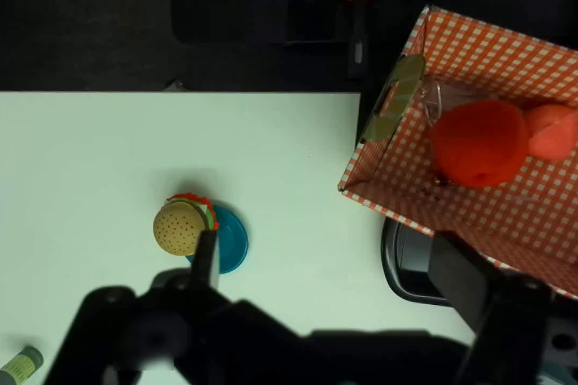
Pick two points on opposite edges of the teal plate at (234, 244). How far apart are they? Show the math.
Real size ≈ 8.6 cm
Opposite edges: (229, 207), (235, 269)
Size in the image = √((235 − 229)² + (269 − 207)²) = 62 px
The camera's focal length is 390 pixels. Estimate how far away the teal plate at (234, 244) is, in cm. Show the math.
Depth = focal length × real size / size in the image = 390 × 8.6 / 62 = 54.1 cm
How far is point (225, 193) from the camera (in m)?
0.52
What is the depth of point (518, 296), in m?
0.11
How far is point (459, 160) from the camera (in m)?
0.35
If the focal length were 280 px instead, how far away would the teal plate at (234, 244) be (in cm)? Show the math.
Depth = focal length × real size / size in the image = 280 × 8.6 / 62 = 38.8 cm
